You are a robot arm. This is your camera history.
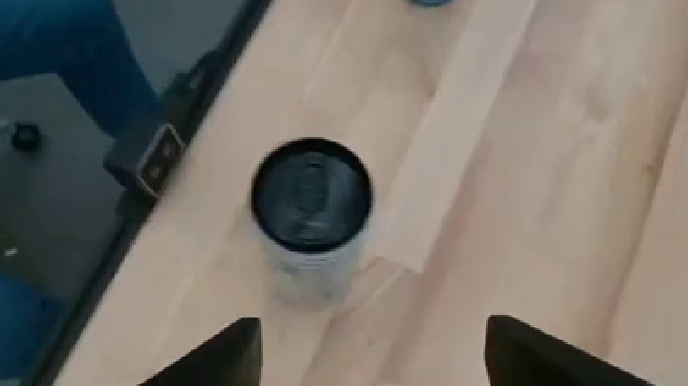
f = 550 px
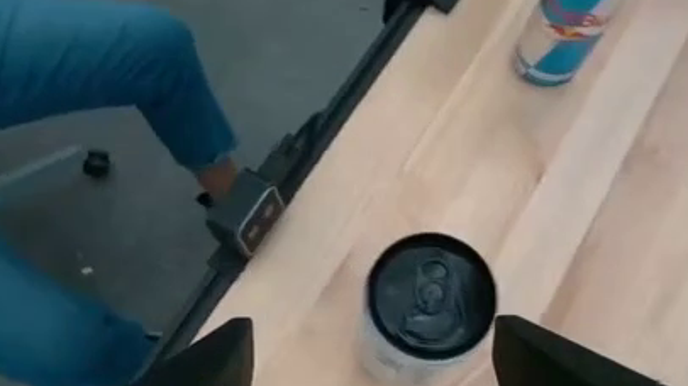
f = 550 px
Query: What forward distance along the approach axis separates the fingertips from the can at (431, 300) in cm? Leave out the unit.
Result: 11.0
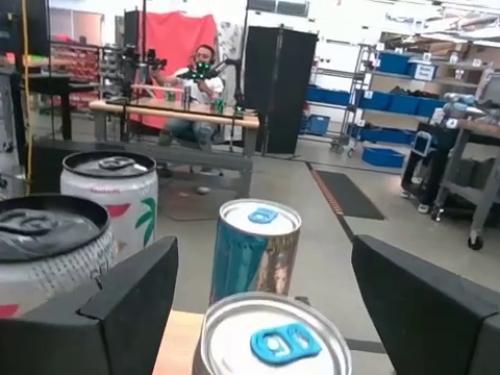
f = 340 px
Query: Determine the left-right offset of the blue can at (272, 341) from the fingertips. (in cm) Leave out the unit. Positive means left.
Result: -0.2
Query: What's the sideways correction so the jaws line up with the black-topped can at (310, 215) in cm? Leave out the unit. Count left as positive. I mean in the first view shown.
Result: 1.8
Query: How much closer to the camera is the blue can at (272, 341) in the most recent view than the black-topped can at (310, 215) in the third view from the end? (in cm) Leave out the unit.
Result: 12.3
